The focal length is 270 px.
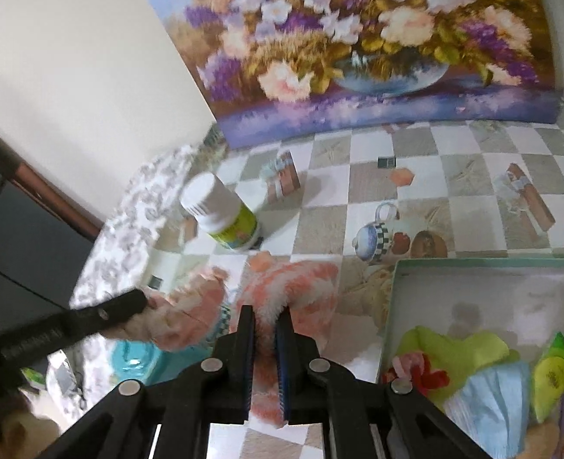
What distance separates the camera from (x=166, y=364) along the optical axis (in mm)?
208

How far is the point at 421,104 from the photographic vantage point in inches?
12.72

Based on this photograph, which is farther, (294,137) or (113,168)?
(113,168)

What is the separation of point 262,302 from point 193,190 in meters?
0.214

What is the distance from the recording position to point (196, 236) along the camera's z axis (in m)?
0.408

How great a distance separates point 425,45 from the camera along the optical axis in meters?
0.258

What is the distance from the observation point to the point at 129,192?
643mm

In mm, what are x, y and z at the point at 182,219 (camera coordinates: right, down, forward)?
(-172, -18, 441)

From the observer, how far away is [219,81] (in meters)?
0.394

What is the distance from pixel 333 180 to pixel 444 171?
148 millimetres

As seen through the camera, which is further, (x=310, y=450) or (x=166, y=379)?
(x=166, y=379)

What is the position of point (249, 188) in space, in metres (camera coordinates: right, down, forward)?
(-0.051, -0.066, 0.418)

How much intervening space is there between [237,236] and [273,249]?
47 mm

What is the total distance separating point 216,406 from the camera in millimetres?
61

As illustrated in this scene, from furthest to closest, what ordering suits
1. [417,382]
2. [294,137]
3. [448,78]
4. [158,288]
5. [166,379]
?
[294,137], [158,288], [448,78], [166,379], [417,382]

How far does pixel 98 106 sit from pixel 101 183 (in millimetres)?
467

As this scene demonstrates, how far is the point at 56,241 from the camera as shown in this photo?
1.070 m

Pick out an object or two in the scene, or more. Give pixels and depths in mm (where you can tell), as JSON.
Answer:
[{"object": "zigzag cloth", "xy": [291, 284]}, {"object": "box", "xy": [474, 266], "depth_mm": 200}]
